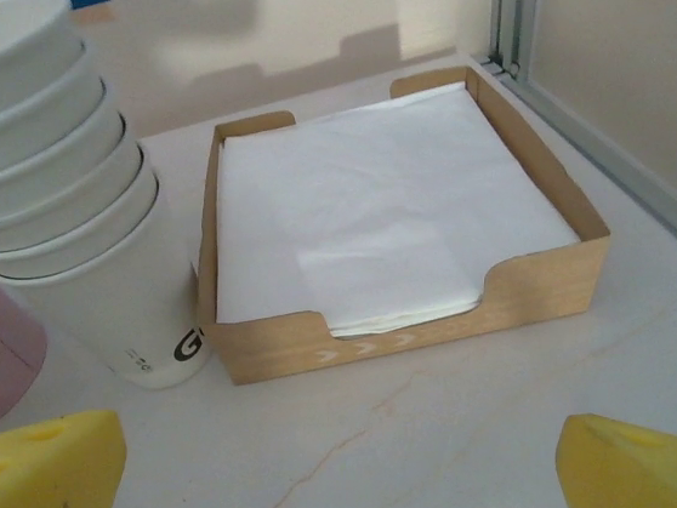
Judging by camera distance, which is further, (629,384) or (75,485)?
(629,384)

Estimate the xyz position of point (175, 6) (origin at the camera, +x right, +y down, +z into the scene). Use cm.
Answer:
(-15.6, -23.7, 45.8)

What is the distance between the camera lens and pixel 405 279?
253 mm

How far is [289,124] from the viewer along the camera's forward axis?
38.2 centimetres

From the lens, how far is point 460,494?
20.8 centimetres

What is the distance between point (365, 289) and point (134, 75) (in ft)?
1.260

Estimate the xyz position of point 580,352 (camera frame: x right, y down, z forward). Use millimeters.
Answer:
(127, 51, 248)

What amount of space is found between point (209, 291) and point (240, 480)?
0.096 m

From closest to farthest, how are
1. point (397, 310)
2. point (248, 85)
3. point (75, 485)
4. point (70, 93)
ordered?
point (75, 485) → point (70, 93) → point (397, 310) → point (248, 85)

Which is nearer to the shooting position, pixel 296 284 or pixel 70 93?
pixel 70 93

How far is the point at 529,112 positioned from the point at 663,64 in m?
0.098

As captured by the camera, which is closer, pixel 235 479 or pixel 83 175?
pixel 83 175

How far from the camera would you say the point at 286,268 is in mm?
265

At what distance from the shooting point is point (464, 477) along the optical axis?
21.3cm

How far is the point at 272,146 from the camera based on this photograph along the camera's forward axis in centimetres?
35.3

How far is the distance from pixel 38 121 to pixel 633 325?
0.288 metres

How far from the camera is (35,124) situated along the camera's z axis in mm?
157

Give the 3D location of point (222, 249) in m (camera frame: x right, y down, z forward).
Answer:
(-0.068, -0.003, 0.281)

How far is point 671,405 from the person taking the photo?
221 millimetres

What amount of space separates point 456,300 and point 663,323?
0.372 ft

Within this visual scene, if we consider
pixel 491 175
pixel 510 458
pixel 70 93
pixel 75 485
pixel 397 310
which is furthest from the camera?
pixel 491 175

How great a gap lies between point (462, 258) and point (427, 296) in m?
0.029

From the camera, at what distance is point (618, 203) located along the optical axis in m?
0.323
